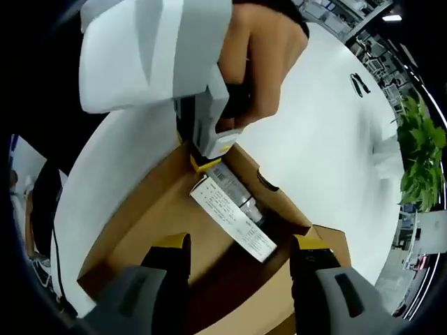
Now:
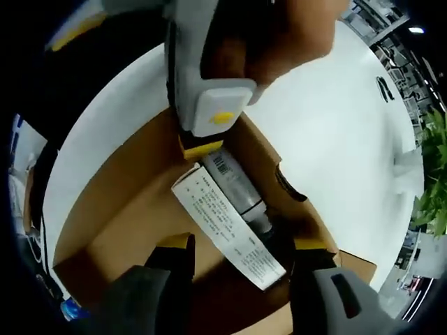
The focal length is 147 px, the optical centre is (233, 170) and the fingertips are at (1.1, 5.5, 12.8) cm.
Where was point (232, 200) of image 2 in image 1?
[231, 197]
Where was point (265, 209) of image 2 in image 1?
[254, 202]
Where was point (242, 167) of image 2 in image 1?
[234, 175]
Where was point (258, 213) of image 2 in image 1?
[250, 206]
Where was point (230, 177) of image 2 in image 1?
[227, 182]
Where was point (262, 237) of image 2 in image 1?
[256, 225]
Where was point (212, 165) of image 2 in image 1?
[213, 174]
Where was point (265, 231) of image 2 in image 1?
[257, 219]
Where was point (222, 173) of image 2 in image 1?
[221, 180]
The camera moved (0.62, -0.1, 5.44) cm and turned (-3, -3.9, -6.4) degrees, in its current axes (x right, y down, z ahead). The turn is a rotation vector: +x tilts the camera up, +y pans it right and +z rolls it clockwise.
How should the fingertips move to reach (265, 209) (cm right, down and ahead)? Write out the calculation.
Same point in image 1: (254, 202)
Lens distortion: small
Corrected for the turn = (254, 202) rotated by (3, 3.9, 6.4) degrees = (261, 197)
Parallax in y = 197 − 209 = -12 px
Pixels from centre = 197 − 170 = 27 px
Depth = (focal length × move down − pixels from centre × move ahead) ÷ parallax = (147 × (-0.1) − 27 × 5.44) ÷ (-12) = (-14.7 − 146.88) ÷ (-12) = -161.58 ÷ (-12) = 13.5 cm
Right of the camera = (x − centre x) × depth ÷ focal length = (265 − 233) × 13.5 ÷ 147 = 2.9 cm
Down from the camera = (y − centre y) × depth ÷ focal length = (209 − 170) × 13.5 ÷ 147 = 3.6 cm
From the fingertips = (right, down, depth) − fingertips = (2.9, 3.6, 13.5) − (1.1, 5.5, 12.8) = (1.8, -1.9, 0.7) cm
Between the fingers? no
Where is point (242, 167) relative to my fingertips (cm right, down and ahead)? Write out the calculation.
Same point in image 1: (234, 175)
Lens distortion: small
Corrected for the turn = (234, 175) rotated by (3, 3.9, 6.4) degrees = (244, 168)
Parallax in x = 244 − 242 = 2 px, too small to triangulate
Depth by eye ≈ 13.7 cm
Right of the camera = (x − centre x) × depth ÷ focal length = (242 − 233) × 13.7 ÷ 147 = 0.8 cm
Down from the camera = (y − centre y) × depth ÷ focal length = (167 − 170) × 13.7 ÷ 147 = -0.3 cm
From the fingertips = (right, down, depth) − fingertips = (0.8, -0.3, 13.7) − (1.1, 5.5, 12.8) = (-0.3, -5.8, 0.9) cm
Between the fingers? no
